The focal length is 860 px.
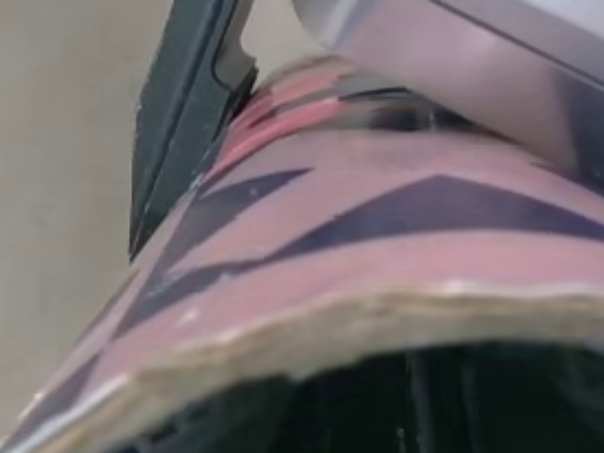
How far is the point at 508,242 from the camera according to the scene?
0.188ft

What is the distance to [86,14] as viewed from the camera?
7.84 inches

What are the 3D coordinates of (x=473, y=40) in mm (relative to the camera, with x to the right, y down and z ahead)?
(14, -16, 73)

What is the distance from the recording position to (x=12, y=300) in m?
0.172

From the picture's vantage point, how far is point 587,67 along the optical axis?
0.233ft

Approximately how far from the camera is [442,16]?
72 mm

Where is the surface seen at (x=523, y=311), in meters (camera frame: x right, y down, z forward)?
(0.013, 0.005, 0.050)

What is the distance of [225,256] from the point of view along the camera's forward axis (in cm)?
6.5

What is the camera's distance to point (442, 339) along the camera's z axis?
50 millimetres

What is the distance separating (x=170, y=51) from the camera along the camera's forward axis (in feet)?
0.425

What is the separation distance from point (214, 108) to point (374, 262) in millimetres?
81

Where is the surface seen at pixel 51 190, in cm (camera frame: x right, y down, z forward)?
(-5.2, -0.7, 18.2)

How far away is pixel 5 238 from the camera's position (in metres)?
0.176
